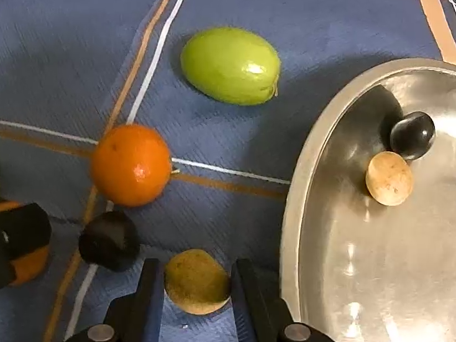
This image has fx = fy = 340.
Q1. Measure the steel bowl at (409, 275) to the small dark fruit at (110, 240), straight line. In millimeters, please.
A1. 147 mm

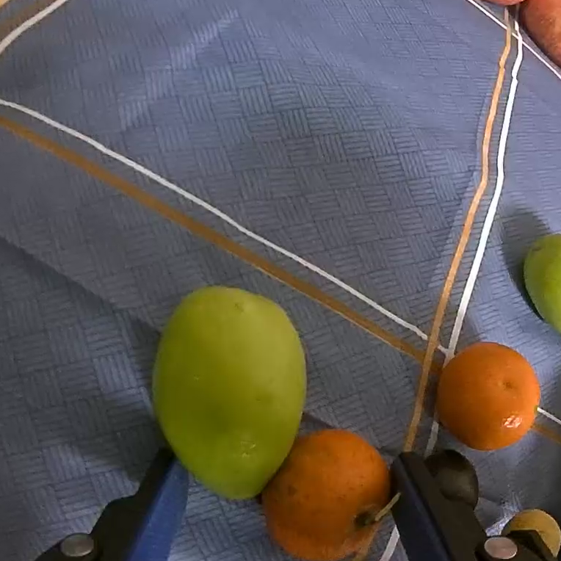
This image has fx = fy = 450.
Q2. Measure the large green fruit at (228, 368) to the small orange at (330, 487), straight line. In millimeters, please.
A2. 39 mm

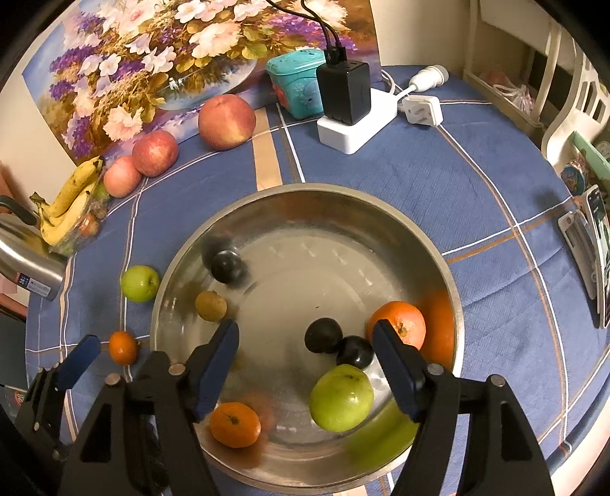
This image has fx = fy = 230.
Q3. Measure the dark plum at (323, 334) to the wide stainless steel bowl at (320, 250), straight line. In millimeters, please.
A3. 72 mm

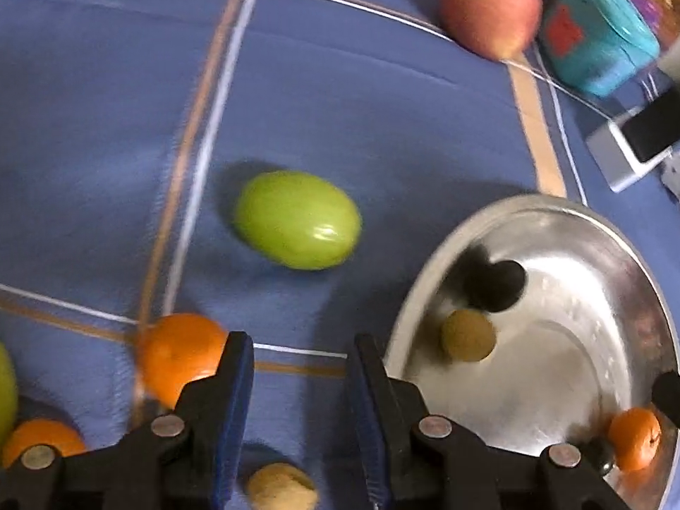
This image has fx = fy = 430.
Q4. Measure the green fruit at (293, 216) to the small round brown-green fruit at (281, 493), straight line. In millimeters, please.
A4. 104 mm

